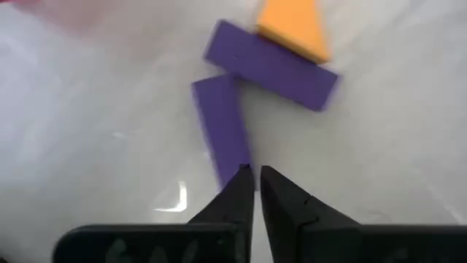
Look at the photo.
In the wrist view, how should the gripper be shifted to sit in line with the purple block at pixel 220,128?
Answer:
1.9 centimetres to the left / 1.0 centimetres up
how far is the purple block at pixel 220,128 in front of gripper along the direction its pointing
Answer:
3.8 centimetres
